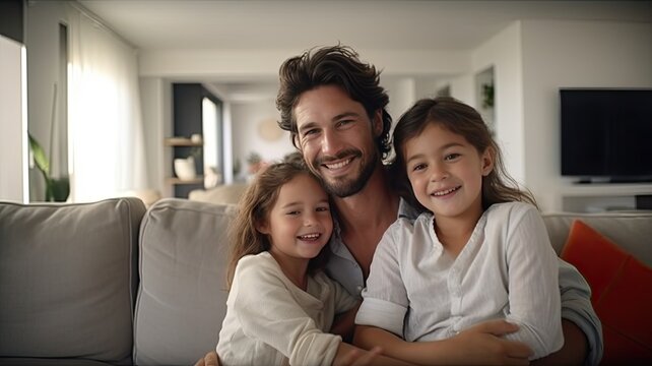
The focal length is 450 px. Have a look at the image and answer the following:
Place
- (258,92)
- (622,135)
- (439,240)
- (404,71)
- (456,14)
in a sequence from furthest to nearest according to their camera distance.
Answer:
(258,92) > (404,71) > (456,14) > (622,135) > (439,240)

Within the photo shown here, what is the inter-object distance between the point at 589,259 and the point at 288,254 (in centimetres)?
76

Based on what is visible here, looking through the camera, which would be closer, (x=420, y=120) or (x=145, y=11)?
(x=420, y=120)

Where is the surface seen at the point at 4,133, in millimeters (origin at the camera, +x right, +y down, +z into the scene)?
(-1447, -222, 2029)

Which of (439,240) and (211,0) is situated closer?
(439,240)

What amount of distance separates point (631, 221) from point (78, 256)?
153 centimetres

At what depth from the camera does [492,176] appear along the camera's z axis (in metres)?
1.04

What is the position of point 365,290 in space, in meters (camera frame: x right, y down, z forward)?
(0.09, 0.24, 1.03)

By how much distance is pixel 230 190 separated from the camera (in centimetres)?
218

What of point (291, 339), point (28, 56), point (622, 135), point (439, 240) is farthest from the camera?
point (28, 56)

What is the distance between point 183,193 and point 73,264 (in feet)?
18.2

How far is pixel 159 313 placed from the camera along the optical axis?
116 cm

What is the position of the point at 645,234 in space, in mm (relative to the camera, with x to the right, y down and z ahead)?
(886, 142, 1250)

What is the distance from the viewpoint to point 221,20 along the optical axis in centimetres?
432

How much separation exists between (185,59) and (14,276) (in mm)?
4772

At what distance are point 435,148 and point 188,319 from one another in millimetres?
739

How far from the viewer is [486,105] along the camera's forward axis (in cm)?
584

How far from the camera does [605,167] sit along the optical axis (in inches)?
64.3

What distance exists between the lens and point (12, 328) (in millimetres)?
1162

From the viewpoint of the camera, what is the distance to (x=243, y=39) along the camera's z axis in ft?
16.5

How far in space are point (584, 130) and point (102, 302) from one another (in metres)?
2.02

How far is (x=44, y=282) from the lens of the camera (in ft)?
3.85

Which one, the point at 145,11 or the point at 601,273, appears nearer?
the point at 601,273
